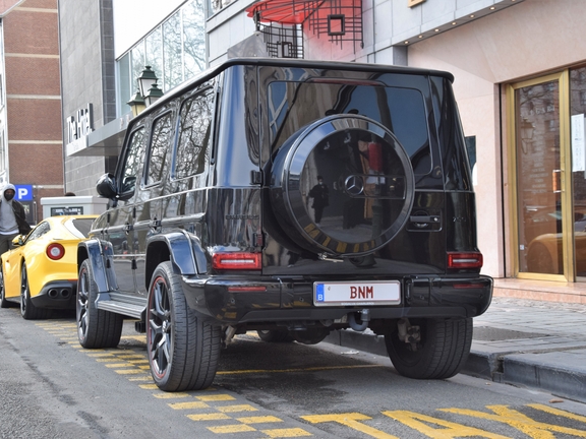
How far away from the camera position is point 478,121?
1256 centimetres

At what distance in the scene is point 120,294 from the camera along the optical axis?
280 inches

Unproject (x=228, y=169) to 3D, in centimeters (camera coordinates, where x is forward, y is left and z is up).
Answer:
(518, 39, 30)

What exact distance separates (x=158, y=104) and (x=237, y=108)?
1.50m

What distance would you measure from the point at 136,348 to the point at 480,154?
6.54 m

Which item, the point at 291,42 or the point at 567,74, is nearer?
the point at 567,74

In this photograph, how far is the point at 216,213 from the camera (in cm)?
514

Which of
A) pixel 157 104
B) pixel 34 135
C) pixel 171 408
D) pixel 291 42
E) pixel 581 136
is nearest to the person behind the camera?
pixel 171 408

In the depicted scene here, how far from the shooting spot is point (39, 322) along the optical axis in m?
10.3

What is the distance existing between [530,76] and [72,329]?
269 inches

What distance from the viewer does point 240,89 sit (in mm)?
5293

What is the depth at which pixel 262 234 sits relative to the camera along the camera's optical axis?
515 centimetres

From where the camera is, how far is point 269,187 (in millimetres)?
5190

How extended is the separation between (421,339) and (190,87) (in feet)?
7.71

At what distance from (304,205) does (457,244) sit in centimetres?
119

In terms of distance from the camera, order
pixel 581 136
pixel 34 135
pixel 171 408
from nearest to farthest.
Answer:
pixel 171 408 < pixel 581 136 < pixel 34 135

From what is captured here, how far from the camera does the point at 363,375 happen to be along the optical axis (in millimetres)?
6288

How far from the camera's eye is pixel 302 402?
5.22 meters

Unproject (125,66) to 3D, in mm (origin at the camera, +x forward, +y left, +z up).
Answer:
(32016, 6213, 5685)

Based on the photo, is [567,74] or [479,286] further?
[567,74]

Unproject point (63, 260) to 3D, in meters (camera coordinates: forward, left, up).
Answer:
(10.12, 2.70, -0.48)

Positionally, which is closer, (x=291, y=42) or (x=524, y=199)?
(x=524, y=199)

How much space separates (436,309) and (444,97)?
1434 mm
